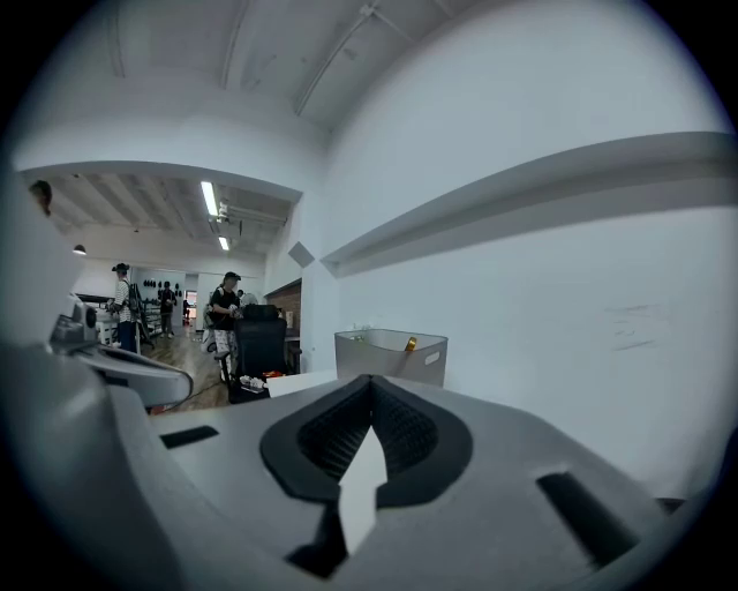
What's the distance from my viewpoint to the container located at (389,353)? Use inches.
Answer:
Roughly 15.7 in.
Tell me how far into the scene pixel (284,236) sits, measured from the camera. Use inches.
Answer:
It's roughly 129.4 in from the lens.
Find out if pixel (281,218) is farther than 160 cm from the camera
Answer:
yes
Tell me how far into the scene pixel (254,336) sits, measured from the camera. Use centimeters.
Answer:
It's about 141.5 cm away.
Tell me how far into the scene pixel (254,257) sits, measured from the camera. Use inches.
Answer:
The camera is 227.8 in from pixel (254,257).
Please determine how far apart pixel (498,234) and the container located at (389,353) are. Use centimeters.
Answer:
Roughly 55.9 cm in a straight line.
